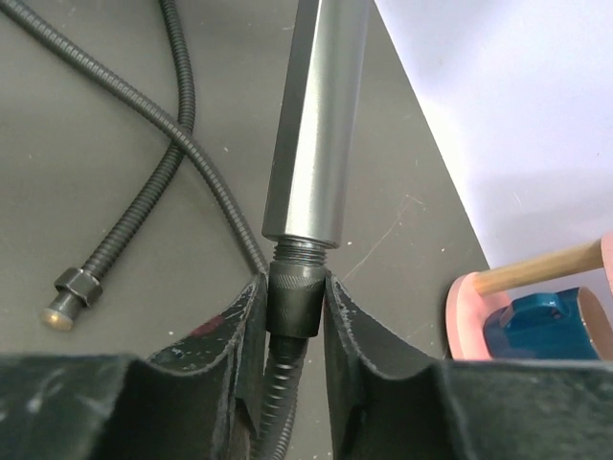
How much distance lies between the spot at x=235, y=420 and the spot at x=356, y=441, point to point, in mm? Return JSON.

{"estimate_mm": 24}

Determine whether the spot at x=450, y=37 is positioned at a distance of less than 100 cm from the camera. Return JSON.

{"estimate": true}

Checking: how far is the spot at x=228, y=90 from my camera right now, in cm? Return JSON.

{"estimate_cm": 37}

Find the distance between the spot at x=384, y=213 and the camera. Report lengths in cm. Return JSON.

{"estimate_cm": 46}

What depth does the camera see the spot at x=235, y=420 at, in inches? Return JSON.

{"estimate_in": 3}

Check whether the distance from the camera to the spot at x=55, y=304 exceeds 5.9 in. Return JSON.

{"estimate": true}

